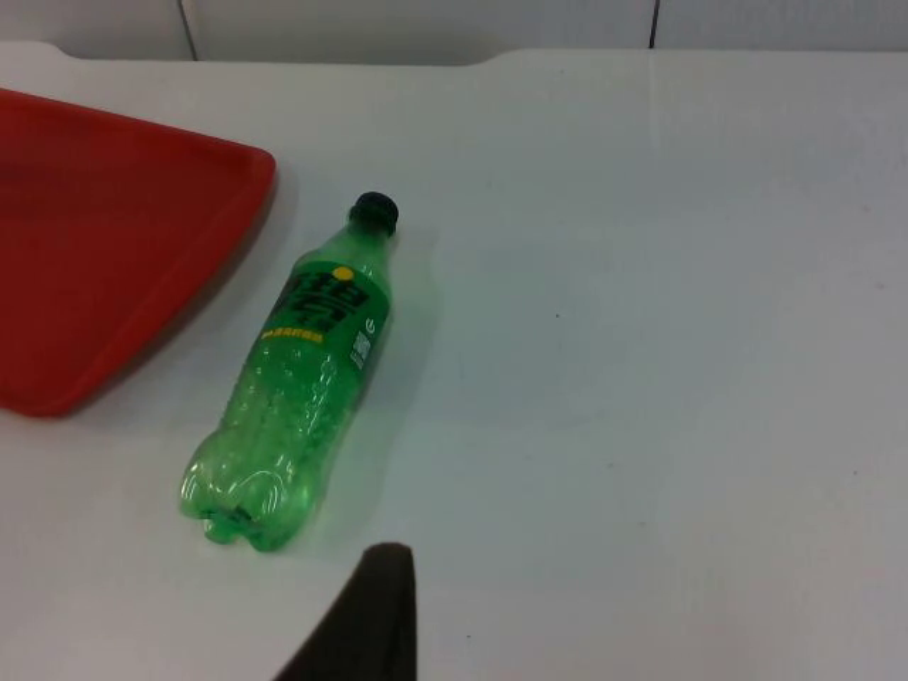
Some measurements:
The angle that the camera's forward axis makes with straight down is 42°.
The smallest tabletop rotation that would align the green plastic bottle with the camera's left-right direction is 73°.
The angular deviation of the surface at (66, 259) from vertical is 89°.
